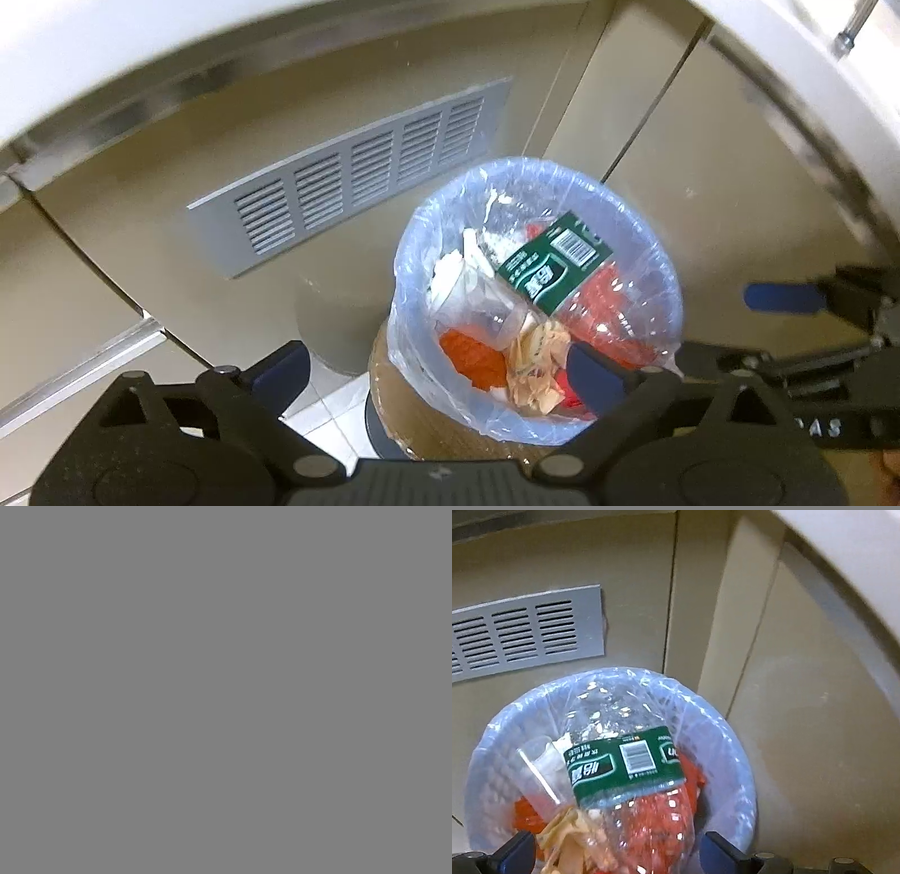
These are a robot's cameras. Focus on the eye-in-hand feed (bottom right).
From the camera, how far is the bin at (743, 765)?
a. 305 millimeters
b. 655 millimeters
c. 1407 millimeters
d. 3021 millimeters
a. 305 millimeters
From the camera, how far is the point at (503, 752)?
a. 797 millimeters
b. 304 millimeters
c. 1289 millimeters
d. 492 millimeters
b. 304 millimeters
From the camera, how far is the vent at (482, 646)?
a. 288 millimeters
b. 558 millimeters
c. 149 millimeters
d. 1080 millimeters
a. 288 millimeters
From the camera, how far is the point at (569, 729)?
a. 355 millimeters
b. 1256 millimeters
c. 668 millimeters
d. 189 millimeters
a. 355 millimeters
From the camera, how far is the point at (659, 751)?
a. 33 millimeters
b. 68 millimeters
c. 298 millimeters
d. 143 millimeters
c. 298 millimeters
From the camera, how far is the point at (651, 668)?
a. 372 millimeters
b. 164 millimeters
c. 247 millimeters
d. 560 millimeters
a. 372 millimeters
